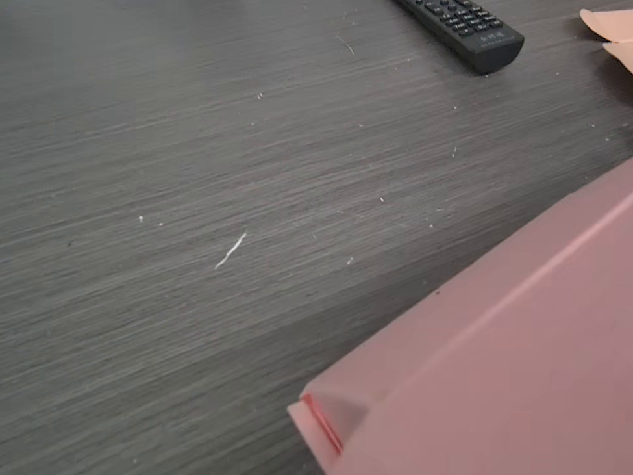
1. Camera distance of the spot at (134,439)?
About 18.7 cm.
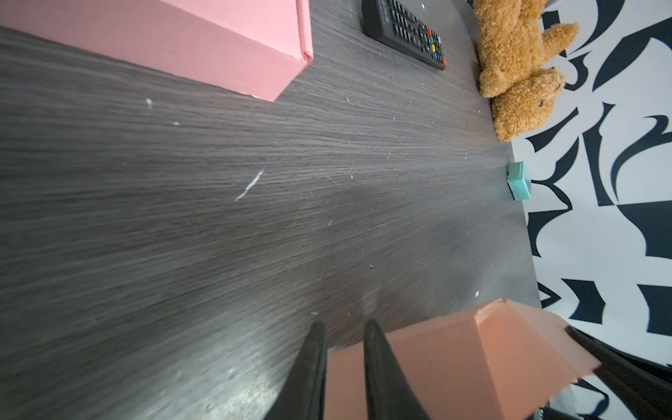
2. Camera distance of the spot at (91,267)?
About 9.5 cm.
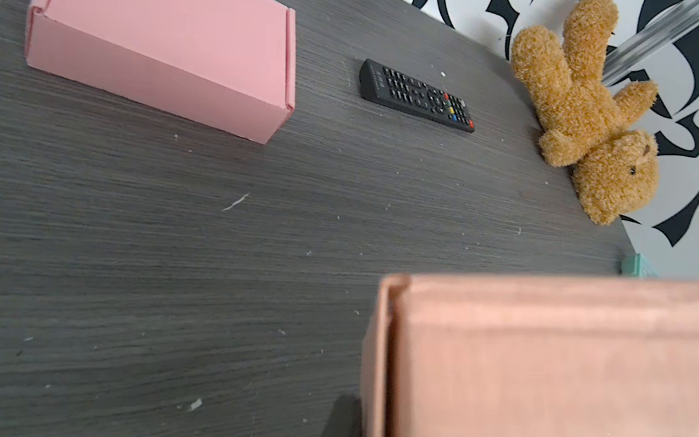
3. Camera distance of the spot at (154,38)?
About 26.1 cm.
